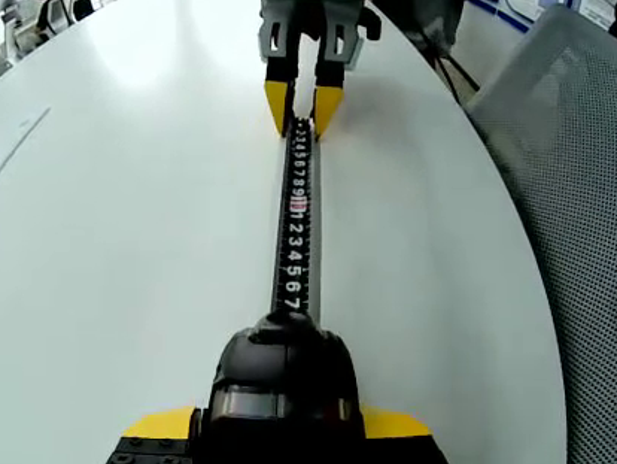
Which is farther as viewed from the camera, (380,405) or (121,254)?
(121,254)

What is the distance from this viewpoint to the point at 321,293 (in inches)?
7.27

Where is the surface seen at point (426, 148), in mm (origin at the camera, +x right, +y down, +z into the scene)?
(112, -80, 279)

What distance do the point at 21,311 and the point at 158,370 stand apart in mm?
134

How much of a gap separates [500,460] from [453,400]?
52mm

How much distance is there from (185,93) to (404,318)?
1.097 feet

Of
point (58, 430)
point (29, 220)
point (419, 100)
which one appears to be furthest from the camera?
point (419, 100)

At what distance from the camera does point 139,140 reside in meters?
0.27

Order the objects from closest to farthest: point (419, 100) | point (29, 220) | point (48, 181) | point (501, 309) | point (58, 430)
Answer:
point (58, 430) → point (501, 309) → point (29, 220) → point (48, 181) → point (419, 100)

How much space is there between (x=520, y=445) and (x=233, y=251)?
224mm

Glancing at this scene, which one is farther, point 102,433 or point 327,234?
point 327,234

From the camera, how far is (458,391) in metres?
0.15

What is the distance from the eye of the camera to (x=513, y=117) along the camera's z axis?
28.1 cm

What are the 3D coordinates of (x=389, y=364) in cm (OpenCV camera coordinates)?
(4.5, 7.2, 15.9)

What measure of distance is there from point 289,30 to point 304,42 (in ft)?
0.81

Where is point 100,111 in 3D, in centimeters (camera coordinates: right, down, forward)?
(-26.0, -16.0, 32.0)

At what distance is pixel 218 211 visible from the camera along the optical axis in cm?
22.0

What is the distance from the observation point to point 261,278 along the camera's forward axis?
0.19 metres

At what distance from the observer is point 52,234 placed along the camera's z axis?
0.20m

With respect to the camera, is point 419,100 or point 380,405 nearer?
point 380,405

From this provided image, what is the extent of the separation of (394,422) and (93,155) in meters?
0.34

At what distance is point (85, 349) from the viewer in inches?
5.92

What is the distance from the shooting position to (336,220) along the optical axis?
8.61 inches
